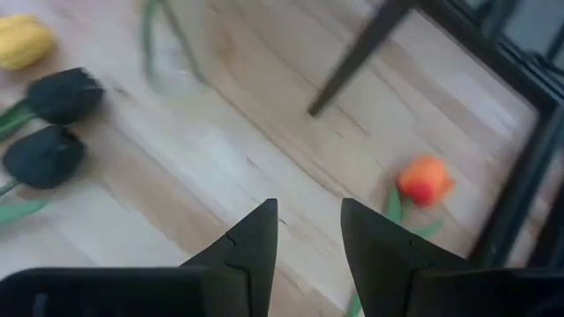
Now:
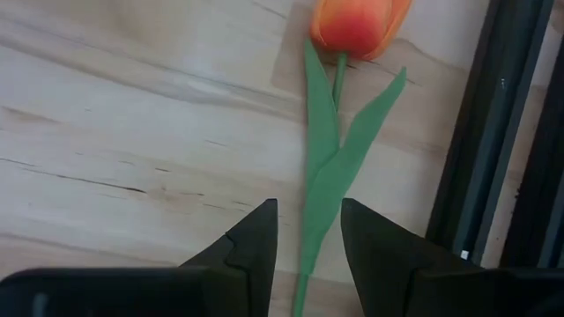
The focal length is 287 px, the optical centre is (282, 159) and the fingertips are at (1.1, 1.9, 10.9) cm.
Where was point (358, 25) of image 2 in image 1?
[424, 188]
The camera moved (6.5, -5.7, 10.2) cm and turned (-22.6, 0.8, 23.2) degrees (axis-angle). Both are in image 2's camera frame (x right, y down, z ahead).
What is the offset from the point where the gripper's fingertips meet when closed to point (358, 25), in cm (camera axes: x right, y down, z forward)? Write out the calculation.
Match in image 1: (424, 188)
Lens distortion: small
Without the rotation = (424, 188) rotated by (22.6, -0.8, -23.2) degrees = (406, 12)
Disparity in x = 406 - 358 = 48 px
Pixels from centre = 406 - 282 = 124 px
Depth = (focal length · move right - pixels from centre · move ahead) / disparity = (287 · 6.5 - 124 · 10.2) / 48 = (1865.5 - 1264.8) / 48 = 600.7 / 48 = 12.5 cm
Right of the camera = (x - centre x) · depth / focal length = (358 - 282) · 12.5 / 287 = 3.3 cm
Down from the camera = (y - centre y) · depth / focal length = (25 - 159) · 12.5 / 287 = -5.8 cm
From the fingertips = (right, down, depth) - fingertips = (3.3, -5.8, 12.5) - (1.1, 1.9, 10.9) = (2.2, -7.7, 1.6) cm
Between the fingers? no
